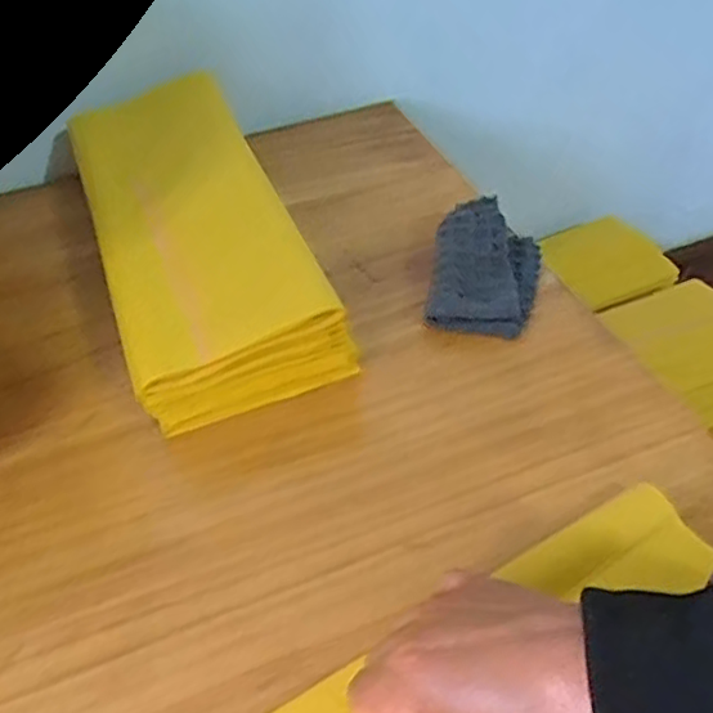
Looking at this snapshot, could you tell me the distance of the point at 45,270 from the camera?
0.563 meters

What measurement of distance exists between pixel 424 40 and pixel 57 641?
119.9 centimetres

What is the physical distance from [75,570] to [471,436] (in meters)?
0.227

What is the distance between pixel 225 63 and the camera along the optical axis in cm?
134.3

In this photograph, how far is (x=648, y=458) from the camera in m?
0.405

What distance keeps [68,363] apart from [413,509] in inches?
9.85

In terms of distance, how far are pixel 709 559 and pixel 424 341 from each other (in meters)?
0.214

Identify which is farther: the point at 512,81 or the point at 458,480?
the point at 512,81

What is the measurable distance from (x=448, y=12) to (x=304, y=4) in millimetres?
264

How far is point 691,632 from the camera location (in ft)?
0.797

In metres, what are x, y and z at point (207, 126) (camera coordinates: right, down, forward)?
(-0.112, -0.174, 0.565)

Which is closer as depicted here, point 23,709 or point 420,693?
point 420,693

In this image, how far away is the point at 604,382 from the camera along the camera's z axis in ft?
1.455

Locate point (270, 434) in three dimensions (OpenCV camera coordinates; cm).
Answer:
(-5.1, 4.6, 44.3)

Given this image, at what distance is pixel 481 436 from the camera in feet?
1.417

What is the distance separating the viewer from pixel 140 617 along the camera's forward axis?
0.369m

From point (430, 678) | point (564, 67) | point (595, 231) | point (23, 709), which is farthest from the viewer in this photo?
point (564, 67)

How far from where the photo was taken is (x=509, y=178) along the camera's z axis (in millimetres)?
1411

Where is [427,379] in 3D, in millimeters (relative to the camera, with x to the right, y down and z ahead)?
(45, 14, 470)

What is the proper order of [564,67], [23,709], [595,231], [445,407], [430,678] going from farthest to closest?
[564,67], [595,231], [445,407], [23,709], [430,678]

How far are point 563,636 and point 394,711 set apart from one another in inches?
2.71

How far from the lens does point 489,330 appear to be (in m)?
0.480

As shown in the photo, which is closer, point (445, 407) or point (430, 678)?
point (430, 678)
